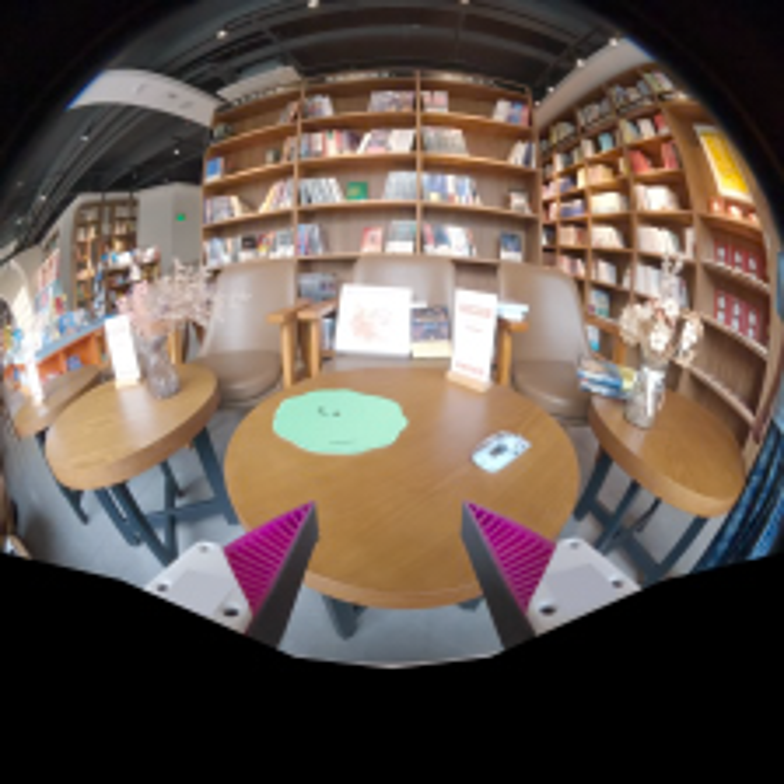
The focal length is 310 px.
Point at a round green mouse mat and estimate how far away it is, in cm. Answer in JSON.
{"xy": [341, 421], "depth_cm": 55.0}
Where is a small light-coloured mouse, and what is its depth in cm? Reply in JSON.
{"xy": [498, 453], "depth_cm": 45.4}
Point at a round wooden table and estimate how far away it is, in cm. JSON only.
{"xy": [379, 509], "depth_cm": 36.2}
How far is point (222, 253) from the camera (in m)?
2.03
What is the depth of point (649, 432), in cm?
50.0
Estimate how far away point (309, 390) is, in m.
0.67
